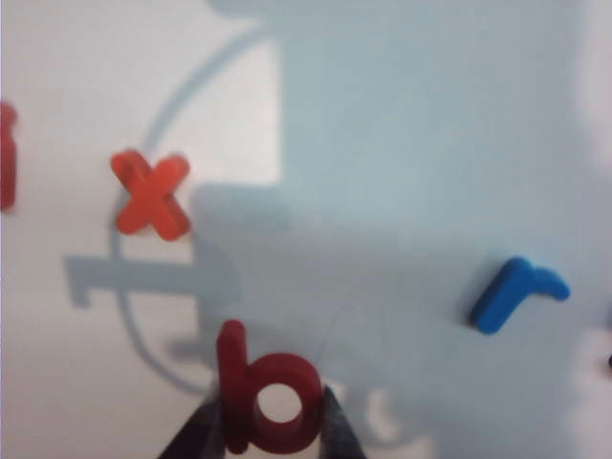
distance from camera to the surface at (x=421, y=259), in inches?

4.9 in.

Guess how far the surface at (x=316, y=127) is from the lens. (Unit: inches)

4.5 in.

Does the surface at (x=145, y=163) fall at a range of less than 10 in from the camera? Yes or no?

Yes.

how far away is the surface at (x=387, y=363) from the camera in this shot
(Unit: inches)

5.4 in.

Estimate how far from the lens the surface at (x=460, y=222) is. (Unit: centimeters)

11.9 cm.

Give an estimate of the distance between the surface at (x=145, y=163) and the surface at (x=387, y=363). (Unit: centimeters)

9.4 cm.

